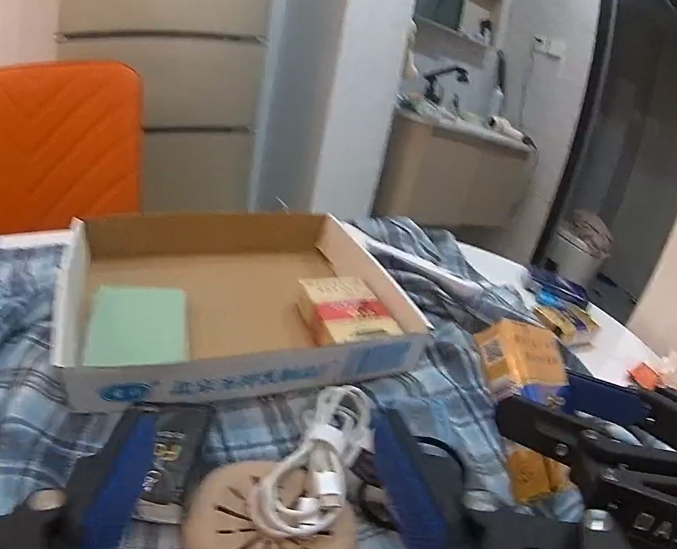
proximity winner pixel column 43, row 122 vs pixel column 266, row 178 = pixel column 43, row 122
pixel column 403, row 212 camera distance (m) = 1.564
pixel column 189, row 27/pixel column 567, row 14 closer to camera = pixel column 189, row 27
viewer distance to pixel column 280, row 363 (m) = 0.240
